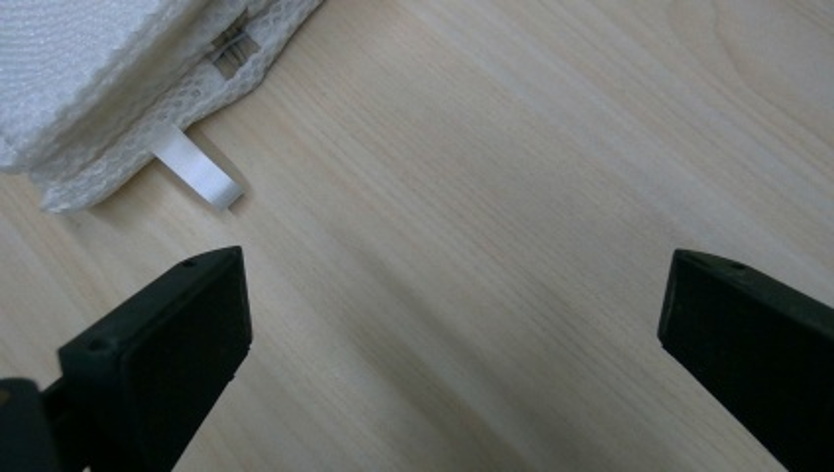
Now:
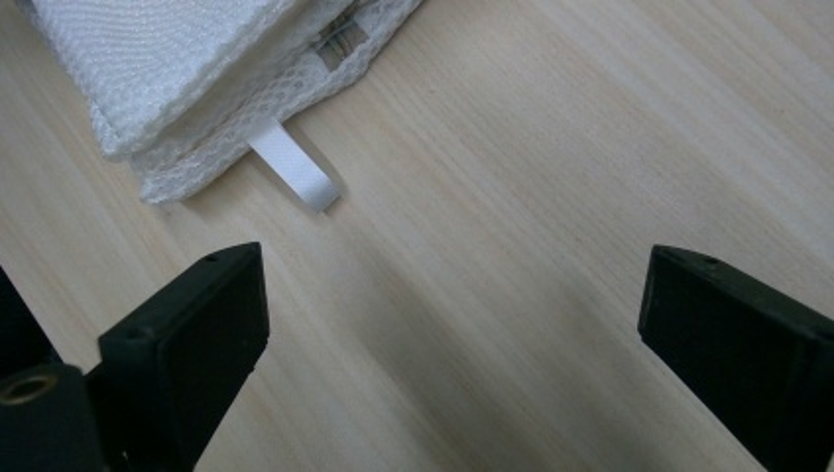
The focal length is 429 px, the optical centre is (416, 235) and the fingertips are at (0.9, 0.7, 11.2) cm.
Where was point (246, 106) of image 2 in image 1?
[146, 115]
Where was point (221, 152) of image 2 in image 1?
[123, 159]
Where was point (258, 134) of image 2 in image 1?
[160, 142]
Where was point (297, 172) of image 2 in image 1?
[202, 175]
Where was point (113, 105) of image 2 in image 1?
[1, 113]
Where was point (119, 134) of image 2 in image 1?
[10, 142]
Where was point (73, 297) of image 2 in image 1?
out of view
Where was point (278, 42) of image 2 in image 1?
[172, 51]
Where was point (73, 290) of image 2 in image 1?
out of view
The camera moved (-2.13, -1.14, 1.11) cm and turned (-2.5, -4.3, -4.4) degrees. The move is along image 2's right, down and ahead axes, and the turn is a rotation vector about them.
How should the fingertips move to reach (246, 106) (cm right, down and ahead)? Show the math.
Same point in image 1: (146, 115)
Lens distortion: small
Without the rotation = (146, 115) rotated by (2.5, 4.3, 4.4) degrees = (196, 81)
Disparity in x = 196 - 246 = -50 px
Pixels from centre = 196 - 416 = -220 px
Depth = (focal length * move right - pixels from centre * move ahead) / disparity = (429 * (-2.13) - (-220) * 1.11) / (-50) = (-913.77 - (-244.2)) / (-50) = -669.57 / (-50) = 13.4 cm
Right of the camera = (x - centre x) * depth / focal length = (246 - 416) * 13.4 / 429 = -5.3 cm
Down from the camera = (y - centre y) * depth / focal length = (106 - 235) * 13.4 / 429 = -4.0 cm
Offset = (right, down, depth) - fingertips = (-5.3, -4.0, 13.4) - (0.9, 0.7, 11.2) = (-6.2, -4.7, 2.2) cm
Between the fingers? no
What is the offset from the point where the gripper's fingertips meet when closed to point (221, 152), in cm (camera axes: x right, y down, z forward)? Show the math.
Same point in image 1: (123, 159)
Lens distortion: small
Without the rotation = (123, 159) rotated by (2.5, 4.3, 4.4) degrees = (172, 123)
Disparity in x = 172 - 221 = -49 px
Pixels from centre = 172 - 416 = -244 px
Depth = (focal length * move right - pixels from centre * move ahead) / disparity = (429 * (-2.13) - (-244) * 1.11) / (-49) = (-913.77 - (-270.84)) / (-49) = -642.93 / (-49) = 13.1 cm
Right of the camera = (x - centre x) * depth / focal length = (221 - 416) * 13.1 / 429 = -6.0 cm
Down from the camera = (y - centre y) * depth / focal length = (152 - 235) * 13.1 / 429 = -2.5 cm
Offset = (right, down, depth) - fingertips = (-6.0, -2.5, 13.1) - (0.9, 0.7, 11.2) = (-6.9, -3.2, 1.9) cm
Between the fingers? no
